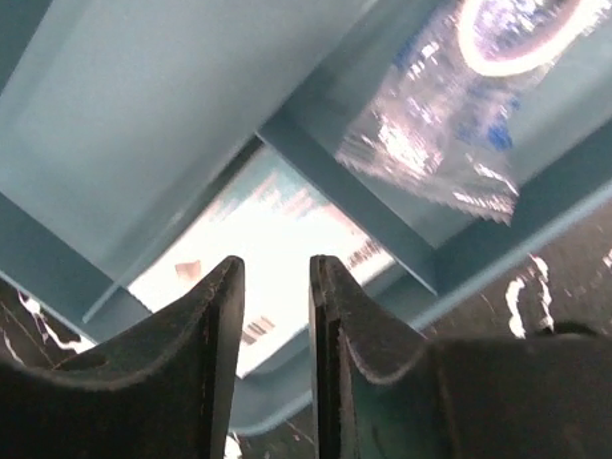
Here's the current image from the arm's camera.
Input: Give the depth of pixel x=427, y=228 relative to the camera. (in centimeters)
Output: approx. 17.5 cm
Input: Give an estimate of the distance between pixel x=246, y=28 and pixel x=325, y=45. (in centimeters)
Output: approx. 2.4 cm
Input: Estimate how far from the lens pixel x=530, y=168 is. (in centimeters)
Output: approx. 15.9 cm
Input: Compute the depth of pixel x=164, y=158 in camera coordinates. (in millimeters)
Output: approx. 180 mm
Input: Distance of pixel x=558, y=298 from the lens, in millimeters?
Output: approx. 183 mm
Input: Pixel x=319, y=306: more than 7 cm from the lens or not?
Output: yes
